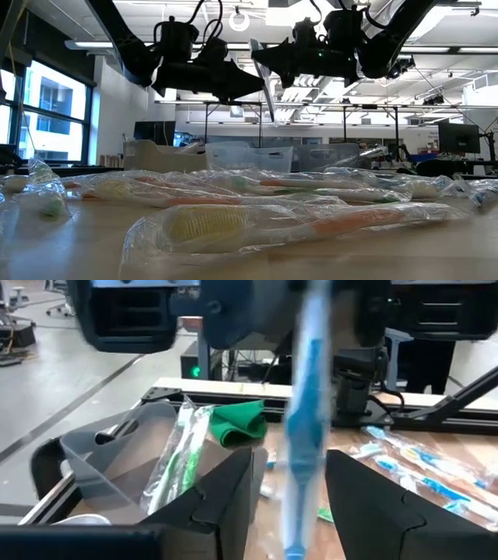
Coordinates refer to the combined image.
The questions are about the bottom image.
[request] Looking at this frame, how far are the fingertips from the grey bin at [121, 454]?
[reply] approximately 344 millimeters
